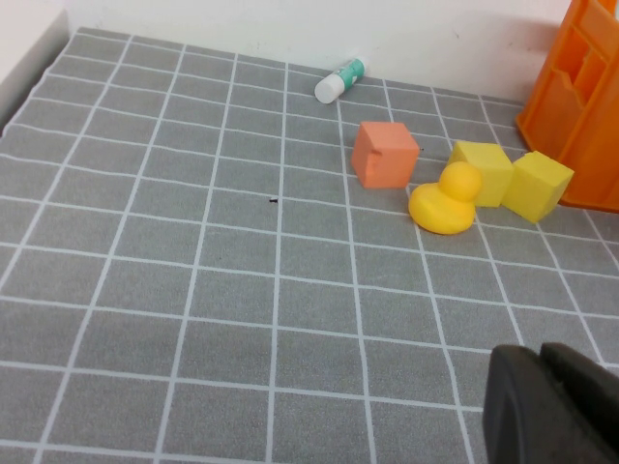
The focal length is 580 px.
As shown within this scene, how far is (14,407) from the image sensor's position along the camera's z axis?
0.892 feet

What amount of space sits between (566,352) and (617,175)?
417 mm

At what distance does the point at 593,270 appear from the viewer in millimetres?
428

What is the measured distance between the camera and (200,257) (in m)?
0.365

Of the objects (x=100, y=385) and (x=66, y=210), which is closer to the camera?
(x=100, y=385)

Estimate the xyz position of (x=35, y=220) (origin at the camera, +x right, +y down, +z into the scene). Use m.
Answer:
(-0.168, -0.012, 0.365)

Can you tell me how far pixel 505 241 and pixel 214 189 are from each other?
0.217 meters

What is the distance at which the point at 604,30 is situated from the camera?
0.446 meters

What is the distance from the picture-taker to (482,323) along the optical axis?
36.7cm

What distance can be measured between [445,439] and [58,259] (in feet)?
0.781

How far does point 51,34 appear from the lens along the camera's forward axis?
545 mm

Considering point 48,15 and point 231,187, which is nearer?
point 231,187

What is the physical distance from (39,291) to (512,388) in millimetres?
292

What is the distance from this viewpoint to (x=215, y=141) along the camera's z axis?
0.465 m

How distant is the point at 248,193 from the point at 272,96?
0.151 m

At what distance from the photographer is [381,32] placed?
0.572 meters

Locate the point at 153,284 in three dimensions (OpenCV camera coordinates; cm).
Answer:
(-8.9, 2.6, 34.2)

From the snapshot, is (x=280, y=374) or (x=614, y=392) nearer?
(x=614, y=392)

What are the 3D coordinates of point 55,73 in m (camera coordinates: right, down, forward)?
(-0.212, -0.141, 0.498)

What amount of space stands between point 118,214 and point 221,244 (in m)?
0.071

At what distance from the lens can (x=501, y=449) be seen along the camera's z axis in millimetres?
102

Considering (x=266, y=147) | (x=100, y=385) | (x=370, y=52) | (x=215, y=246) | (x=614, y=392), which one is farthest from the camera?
(x=370, y=52)

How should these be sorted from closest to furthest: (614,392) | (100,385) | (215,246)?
(614,392) < (100,385) < (215,246)
